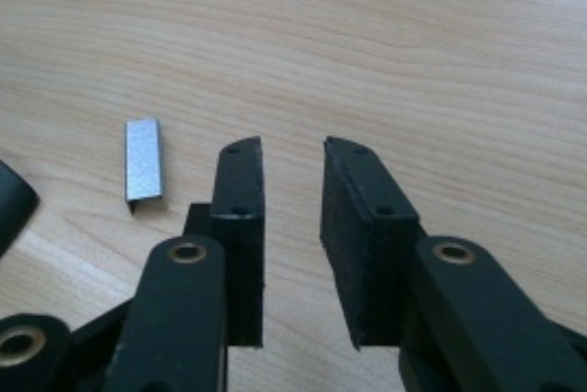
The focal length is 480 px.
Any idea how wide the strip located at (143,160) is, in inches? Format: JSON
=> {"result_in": 0.5}
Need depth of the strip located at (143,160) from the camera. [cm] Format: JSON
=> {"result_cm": 16.8}
